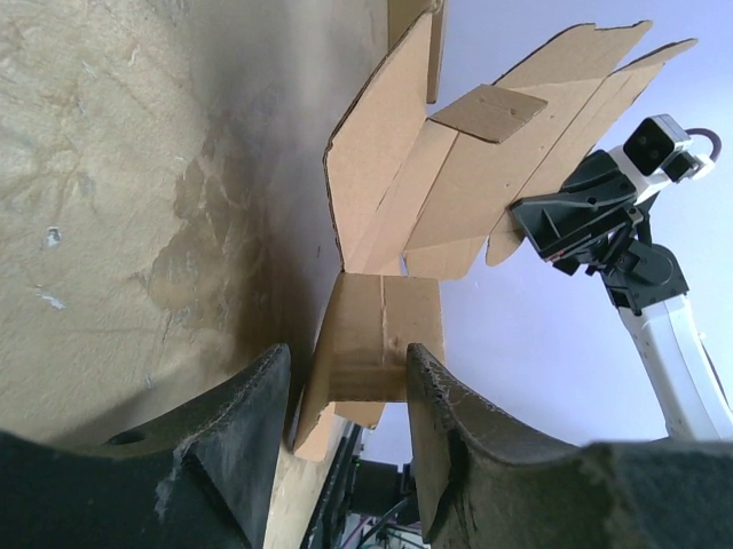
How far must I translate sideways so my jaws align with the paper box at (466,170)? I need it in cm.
Right 7.4 centimeters.
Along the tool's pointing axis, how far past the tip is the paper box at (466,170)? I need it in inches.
7.0 inches.
